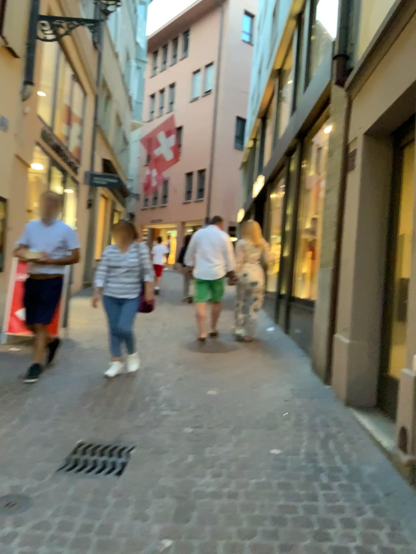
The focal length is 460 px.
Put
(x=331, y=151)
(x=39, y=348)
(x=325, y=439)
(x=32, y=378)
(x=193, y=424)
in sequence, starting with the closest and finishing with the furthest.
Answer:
(x=325, y=439) < (x=193, y=424) < (x=32, y=378) < (x=39, y=348) < (x=331, y=151)

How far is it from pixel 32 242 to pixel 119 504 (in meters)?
2.78

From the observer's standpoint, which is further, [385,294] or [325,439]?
[385,294]

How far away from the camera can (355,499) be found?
235 cm

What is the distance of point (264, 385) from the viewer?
4.25 metres

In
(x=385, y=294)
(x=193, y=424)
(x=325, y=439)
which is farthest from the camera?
(x=385, y=294)

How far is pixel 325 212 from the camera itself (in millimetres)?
4727

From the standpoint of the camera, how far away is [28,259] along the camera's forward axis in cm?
434

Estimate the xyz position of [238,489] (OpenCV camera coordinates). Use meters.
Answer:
(0.16, 1.14, 2.43)

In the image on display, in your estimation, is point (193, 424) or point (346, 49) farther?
point (346, 49)

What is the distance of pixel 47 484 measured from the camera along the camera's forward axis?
2.42 meters

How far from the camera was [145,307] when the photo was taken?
4.59 meters

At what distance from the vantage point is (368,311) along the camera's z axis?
3.92 m

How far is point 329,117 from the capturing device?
488cm

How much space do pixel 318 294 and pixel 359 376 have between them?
1109 millimetres

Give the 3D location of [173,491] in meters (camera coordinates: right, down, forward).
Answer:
(-0.17, 1.14, 2.40)

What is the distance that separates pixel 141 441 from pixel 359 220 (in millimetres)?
2557

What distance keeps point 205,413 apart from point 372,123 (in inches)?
100

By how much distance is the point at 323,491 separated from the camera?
7.95 feet

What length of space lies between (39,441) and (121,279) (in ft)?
6.28

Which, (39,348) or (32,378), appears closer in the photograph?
(32,378)

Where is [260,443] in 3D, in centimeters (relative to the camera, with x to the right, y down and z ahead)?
(34, 112, 300)

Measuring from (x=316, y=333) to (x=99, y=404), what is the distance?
2353 mm
